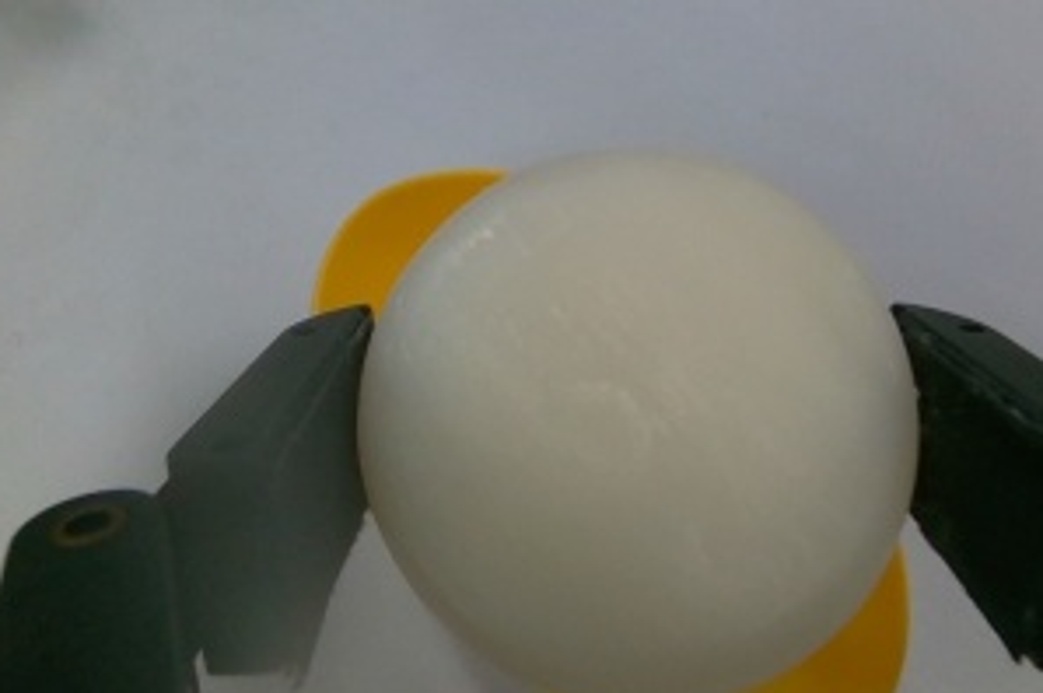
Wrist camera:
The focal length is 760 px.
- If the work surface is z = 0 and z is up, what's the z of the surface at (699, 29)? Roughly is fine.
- 0 millimeters
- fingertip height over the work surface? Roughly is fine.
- 81 millimeters
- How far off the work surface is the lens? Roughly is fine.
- 188 millimeters
